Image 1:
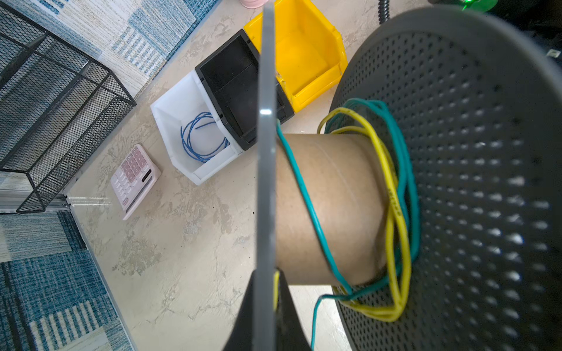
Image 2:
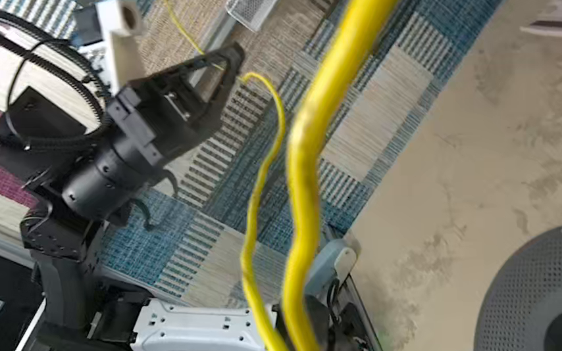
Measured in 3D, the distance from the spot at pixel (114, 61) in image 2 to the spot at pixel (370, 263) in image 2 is 524 mm.
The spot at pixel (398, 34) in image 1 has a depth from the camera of 87 mm.
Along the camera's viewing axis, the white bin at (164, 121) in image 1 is 412 mm out.
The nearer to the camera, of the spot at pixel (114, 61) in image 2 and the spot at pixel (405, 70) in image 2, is the spot at pixel (114, 61) in image 2.
